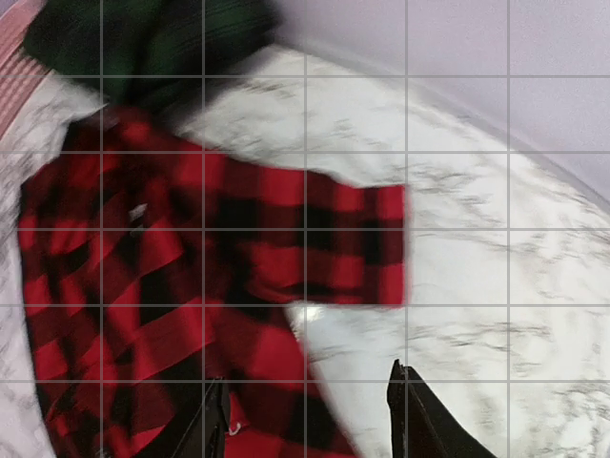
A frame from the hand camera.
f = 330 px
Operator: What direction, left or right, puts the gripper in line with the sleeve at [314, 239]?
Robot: Right.
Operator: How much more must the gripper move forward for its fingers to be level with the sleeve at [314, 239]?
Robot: 17cm.
